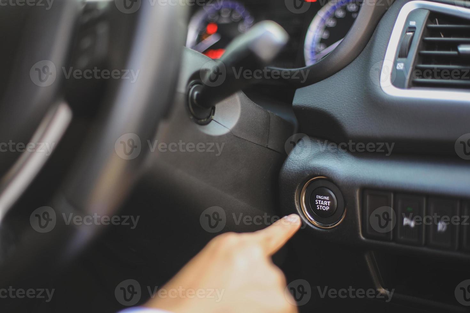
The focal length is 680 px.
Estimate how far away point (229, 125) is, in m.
0.709
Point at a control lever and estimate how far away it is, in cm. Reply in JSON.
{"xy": [233, 64], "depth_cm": 57.2}
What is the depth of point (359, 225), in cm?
76.7
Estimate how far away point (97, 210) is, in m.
0.570
